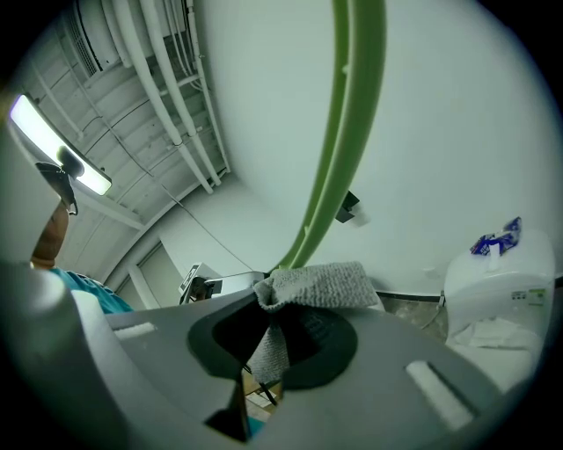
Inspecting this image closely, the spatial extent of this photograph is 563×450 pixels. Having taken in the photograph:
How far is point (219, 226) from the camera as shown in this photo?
1.771 meters

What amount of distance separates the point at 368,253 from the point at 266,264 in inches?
46.67

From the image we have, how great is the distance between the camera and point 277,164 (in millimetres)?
1041

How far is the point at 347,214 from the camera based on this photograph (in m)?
0.693

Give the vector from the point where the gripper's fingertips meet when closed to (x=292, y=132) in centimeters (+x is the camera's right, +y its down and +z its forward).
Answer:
(7.7, -58.6, 58.9)

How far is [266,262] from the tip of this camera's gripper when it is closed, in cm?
163.6

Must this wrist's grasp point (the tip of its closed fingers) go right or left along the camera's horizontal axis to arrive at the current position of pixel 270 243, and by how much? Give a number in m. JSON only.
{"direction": "left", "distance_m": 0.128}

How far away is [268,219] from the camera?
184.3 cm

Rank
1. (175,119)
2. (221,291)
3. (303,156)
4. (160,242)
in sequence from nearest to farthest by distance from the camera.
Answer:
1. (221,291)
2. (303,156)
3. (175,119)
4. (160,242)

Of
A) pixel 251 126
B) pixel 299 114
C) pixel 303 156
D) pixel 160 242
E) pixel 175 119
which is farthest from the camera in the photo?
pixel 160 242

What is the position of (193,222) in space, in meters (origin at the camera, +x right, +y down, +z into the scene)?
(-1.300, 0.012, 1.758)

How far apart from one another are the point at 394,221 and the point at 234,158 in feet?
5.766

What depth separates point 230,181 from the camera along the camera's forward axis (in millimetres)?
2007

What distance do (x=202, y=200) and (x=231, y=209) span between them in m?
0.524

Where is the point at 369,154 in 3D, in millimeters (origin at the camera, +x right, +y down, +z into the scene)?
(379, -288, 463)

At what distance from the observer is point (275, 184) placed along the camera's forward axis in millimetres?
1283

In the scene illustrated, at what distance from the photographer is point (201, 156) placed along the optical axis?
1355 mm

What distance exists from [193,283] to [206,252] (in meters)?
1.734

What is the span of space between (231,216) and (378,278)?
1.887 metres

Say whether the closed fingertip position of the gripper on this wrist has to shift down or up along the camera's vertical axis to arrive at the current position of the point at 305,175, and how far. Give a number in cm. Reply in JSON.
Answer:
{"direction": "up", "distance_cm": 38.0}

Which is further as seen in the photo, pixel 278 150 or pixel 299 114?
pixel 278 150

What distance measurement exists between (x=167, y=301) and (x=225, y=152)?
2.339m

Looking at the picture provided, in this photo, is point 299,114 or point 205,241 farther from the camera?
point 205,241

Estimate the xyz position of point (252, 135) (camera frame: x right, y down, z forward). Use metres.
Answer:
(-0.241, -0.729, 0.989)

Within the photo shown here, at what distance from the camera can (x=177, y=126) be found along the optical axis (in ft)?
3.533

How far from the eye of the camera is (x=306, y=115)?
547 millimetres
